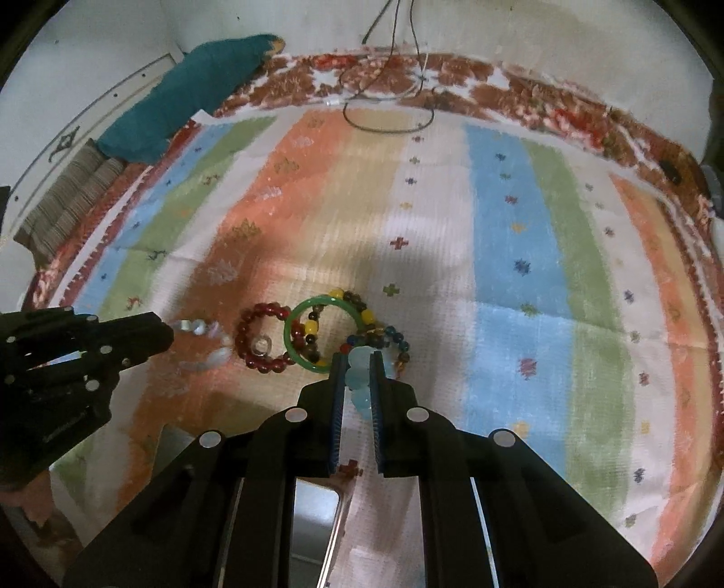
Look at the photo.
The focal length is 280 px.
Estimate depth: the spot at pixel x=519, y=237. Measure in inches. -> 11.6 inches or so.
How far away from the viewer does the spot at pixel x=288, y=286 sit? Measure in inches. -> The spot at pixel x=288, y=286 sits about 11.1 inches away.
how far away is the spot at pixel x=240, y=416 from the camera in this shot
Measure in inches. -> The depth is 8.5 inches.
Depth check: which is nearer the camera, the spot at pixel x=506, y=90 or the spot at pixel x=512, y=178? -> The spot at pixel x=512, y=178 is in front.
